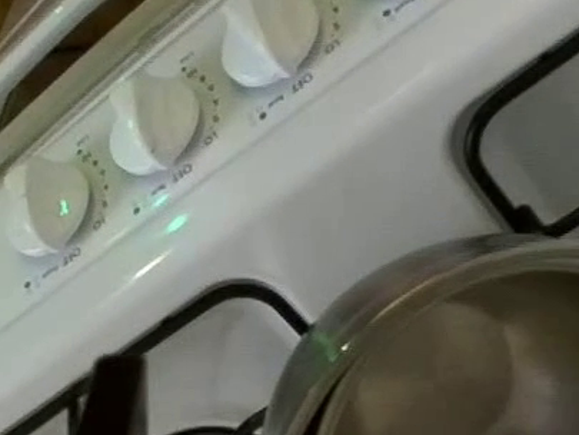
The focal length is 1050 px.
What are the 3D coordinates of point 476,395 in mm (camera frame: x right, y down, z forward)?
(90, 86, 509)

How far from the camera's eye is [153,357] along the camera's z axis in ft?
1.656

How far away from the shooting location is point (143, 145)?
48.4 cm

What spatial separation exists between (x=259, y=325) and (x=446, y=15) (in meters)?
0.166

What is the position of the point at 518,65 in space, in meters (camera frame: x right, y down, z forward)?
(0.094, -0.063, 0.447)

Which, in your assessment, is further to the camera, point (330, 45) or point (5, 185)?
point (5, 185)

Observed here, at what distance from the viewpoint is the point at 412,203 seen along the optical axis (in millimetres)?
473

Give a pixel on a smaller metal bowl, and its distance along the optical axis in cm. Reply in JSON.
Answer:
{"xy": [503, 432], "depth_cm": 51.0}

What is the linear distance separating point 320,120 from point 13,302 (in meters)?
0.182

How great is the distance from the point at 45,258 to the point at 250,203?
120 millimetres

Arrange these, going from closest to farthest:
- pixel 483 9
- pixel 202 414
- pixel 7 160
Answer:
1. pixel 483 9
2. pixel 202 414
3. pixel 7 160

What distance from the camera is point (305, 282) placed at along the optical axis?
48.8cm

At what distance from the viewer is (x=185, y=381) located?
0.518 meters

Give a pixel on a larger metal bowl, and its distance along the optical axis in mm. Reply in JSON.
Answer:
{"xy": [289, 432], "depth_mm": 379}

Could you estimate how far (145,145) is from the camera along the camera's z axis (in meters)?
0.484

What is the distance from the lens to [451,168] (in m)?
0.467

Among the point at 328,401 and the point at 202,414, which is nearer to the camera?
the point at 328,401

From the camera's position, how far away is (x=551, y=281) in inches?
18.16

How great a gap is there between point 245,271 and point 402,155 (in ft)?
0.290
